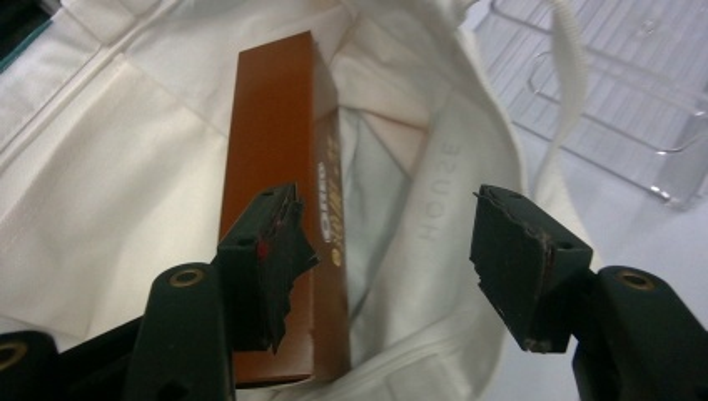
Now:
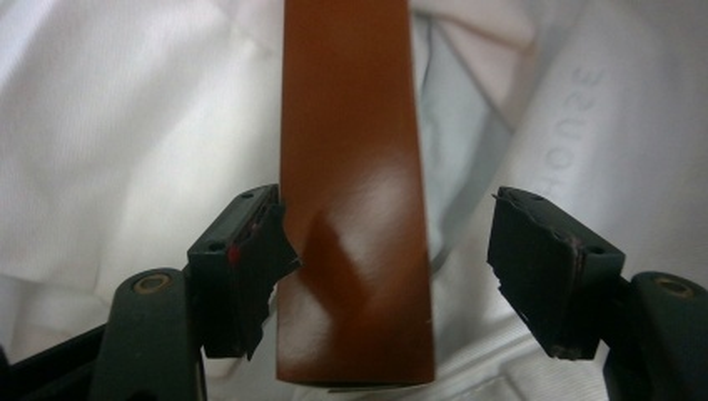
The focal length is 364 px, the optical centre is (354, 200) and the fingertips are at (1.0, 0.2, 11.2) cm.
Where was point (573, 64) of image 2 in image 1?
[441, 139]
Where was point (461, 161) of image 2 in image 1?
[383, 217]
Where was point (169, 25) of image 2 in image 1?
[158, 130]
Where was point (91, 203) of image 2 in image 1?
[89, 264]
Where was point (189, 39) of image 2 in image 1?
[172, 138]
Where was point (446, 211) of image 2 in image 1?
[370, 260]
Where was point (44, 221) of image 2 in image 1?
[51, 277]
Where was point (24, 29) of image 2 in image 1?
[53, 142]
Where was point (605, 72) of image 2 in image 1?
[462, 145]
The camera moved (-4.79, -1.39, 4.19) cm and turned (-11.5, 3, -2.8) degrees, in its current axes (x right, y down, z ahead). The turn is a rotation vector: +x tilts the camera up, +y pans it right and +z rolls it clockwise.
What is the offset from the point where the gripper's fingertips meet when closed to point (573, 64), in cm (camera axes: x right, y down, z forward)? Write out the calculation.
Same point in image 1: (441, 139)
Lens distortion: small
Corrected for the turn = (441, 139) rotated by (11.5, -3, 2.8) degrees = (430, 66)
Disparity in x = 430 - 573 = -143 px
Pixels from centre = 430 - 354 = 76 px
Depth = (focal length * move right - pixels from centre * move ahead) / disparity = (364 * (-4.79) - 76 * 4.19) / (-143) = (-1743.56 - 318.44) / (-143) = -2062 / (-143) = 14.4 cm
Right of the camera ~ 8.8 cm
Down from the camera ~ -5.5 cm
Offset = (right, down, depth) - fingertips = (8.8, -5.5, 14.4) - (1.0, 0.2, 11.2) = (7.8, -5.7, 3.2) cm
Is that point where the fingertips would close? no
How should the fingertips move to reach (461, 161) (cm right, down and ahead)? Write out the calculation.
Same point in image 1: (383, 217)
Lens distortion: small
Corrected for the turn = (383, 217) rotated by (11.5, -3, 2.8) degrees = (365, 144)
Disparity in x = 365 - 461 = -96 px
Pixels from centre = 365 - 354 = 11 px
Depth = (focal length * move right - pixels from centre * move ahead) / disparity = (364 * (-4.79) - 11 * 4.19) / (-96) = (-1743.56 - 46.09) / (-96) = -1789.65 / (-96) = 18.6 cm
Right of the camera = (x - centre x) * depth / focal length = (461 - 354) * 18.6 / 364 = 5.5 cm
Down from the camera = (y - centre y) * depth / focal length = (161 - 200) * 18.6 / 364 = -2.0 cm
Offset = (right, down, depth) - fingertips = (5.5, -2.0, 18.6) - (1.0, 0.2, 11.2) = (4.5, -2.2, 7.4) cm
Is that point where the fingertips would close? no
